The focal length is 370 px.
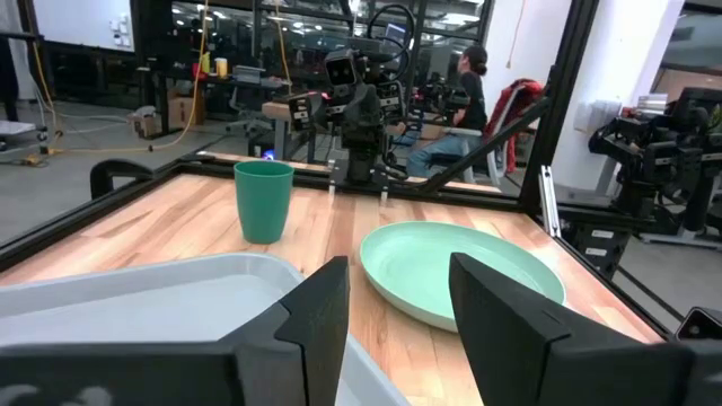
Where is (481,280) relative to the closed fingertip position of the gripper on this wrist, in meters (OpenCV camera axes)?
(0.017, -0.002, -0.025)

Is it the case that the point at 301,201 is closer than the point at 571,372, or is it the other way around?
the point at 571,372

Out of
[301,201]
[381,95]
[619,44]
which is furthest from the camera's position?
[619,44]

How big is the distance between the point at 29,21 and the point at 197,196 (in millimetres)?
4873

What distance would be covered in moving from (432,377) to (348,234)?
290 millimetres

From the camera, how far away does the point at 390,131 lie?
73.7 cm

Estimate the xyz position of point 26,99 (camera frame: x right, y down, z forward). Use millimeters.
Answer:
(-3746, -1190, 4011)

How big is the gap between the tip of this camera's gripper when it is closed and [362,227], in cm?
49.6

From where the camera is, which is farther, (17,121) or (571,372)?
(17,121)

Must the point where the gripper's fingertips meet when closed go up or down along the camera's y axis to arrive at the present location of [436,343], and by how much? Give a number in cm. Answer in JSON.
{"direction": "down", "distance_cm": 11.6}

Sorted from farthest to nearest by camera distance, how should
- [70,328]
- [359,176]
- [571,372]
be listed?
1. [359,176]
2. [70,328]
3. [571,372]

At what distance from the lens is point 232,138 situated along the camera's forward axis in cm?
454.6

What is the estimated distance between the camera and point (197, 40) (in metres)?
4.215

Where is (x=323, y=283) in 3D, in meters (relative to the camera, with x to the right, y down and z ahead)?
(-0.009, 0.017, 0.084)

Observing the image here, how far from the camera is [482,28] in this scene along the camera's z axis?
4.353 metres

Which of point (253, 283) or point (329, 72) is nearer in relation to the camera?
point (253, 283)

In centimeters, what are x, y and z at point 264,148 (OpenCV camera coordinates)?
(-76.9, -45.3, 281.6)

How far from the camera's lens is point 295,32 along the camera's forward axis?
437.1 cm

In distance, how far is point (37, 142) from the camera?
3.336 m

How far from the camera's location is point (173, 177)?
2.335 ft

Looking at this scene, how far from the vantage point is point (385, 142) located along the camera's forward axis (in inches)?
28.65

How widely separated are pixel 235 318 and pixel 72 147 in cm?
435.8

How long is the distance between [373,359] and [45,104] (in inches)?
216.93

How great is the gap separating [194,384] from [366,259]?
1.385 ft

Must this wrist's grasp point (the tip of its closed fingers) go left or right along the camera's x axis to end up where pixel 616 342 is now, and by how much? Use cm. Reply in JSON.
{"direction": "right", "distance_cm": 2.9}

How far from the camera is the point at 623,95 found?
11.774 ft

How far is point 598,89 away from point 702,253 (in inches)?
69.96
